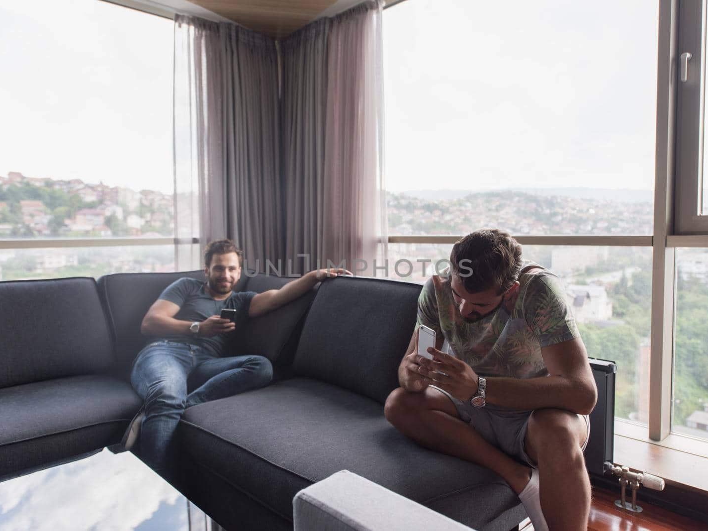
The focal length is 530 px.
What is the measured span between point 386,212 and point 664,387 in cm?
170

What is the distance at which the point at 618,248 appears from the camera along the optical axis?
2404 millimetres

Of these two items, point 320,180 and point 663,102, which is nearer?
point 663,102

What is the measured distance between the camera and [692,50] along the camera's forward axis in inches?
83.9

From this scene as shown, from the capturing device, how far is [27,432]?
1.72m

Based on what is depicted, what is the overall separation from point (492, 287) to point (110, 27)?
305 cm

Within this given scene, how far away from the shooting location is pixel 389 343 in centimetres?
188

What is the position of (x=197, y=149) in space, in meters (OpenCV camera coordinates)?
(-1.01, -0.75, 3.41)

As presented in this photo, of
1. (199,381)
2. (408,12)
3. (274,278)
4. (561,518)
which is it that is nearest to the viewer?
(561,518)

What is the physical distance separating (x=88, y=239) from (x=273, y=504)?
7.78ft

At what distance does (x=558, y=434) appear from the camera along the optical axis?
1306 millimetres

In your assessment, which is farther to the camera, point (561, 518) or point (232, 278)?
point (232, 278)

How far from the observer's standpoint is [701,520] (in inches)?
73.0

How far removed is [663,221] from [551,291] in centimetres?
109

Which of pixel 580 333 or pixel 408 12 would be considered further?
pixel 408 12

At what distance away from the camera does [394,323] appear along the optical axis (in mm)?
1897

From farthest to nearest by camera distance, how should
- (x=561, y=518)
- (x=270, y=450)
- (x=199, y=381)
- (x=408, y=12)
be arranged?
(x=408, y=12), (x=199, y=381), (x=270, y=450), (x=561, y=518)

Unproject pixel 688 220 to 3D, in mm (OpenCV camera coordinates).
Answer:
(1370, -184, 2156)

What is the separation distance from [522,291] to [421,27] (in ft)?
7.43

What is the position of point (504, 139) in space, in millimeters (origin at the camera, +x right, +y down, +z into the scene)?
(808, -672, 2820)

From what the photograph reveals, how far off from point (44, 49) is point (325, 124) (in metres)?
1.68

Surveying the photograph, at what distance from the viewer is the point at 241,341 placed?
239 cm

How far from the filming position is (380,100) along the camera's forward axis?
317cm
